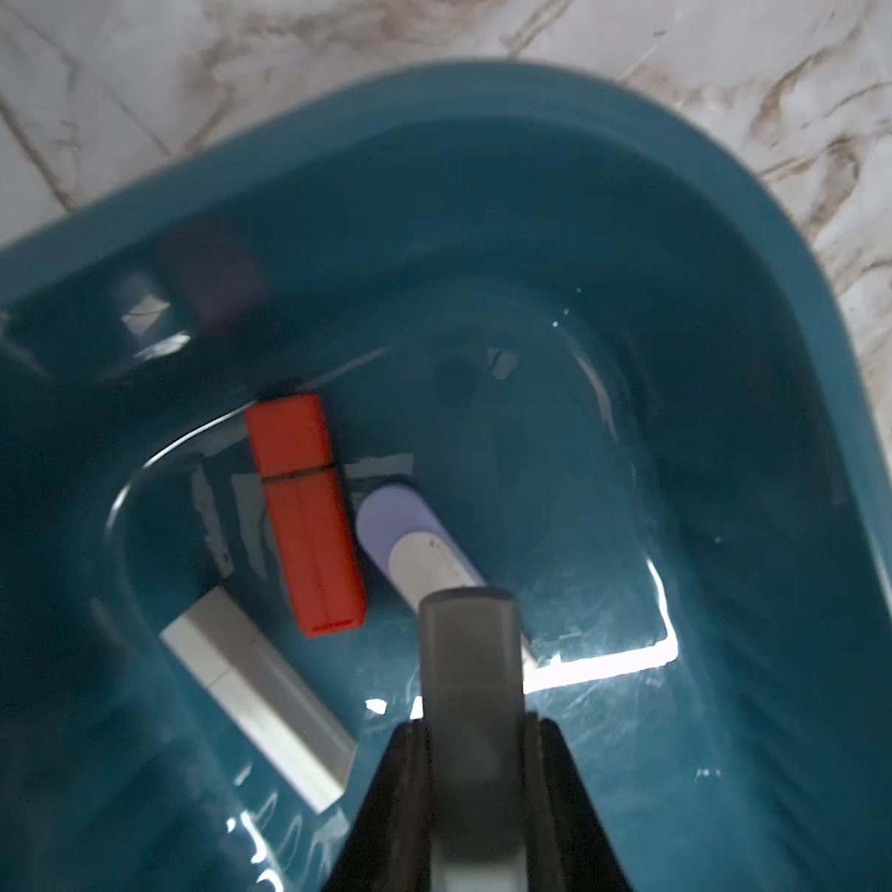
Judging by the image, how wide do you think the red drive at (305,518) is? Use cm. approximately 1.7 cm
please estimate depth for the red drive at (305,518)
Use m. approximately 0.117 m
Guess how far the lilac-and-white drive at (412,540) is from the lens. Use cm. approximately 11.9 cm
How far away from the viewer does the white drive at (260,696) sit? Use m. approximately 0.119 m
